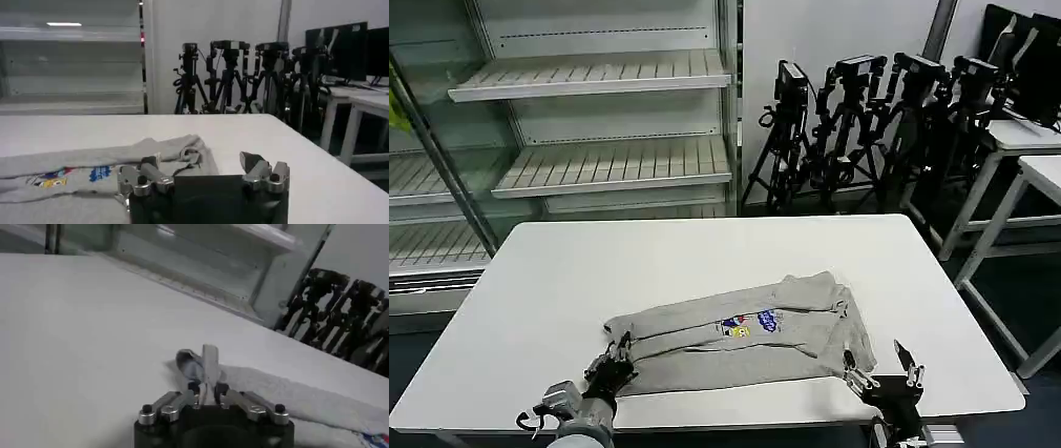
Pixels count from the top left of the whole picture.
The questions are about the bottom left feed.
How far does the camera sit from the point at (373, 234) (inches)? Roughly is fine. 53 inches
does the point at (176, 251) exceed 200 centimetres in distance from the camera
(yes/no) no
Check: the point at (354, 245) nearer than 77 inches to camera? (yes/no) yes
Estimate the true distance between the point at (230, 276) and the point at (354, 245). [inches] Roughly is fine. 36 inches
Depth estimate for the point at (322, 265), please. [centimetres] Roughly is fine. 141 centimetres
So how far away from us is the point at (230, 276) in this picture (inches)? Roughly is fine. 50 inches
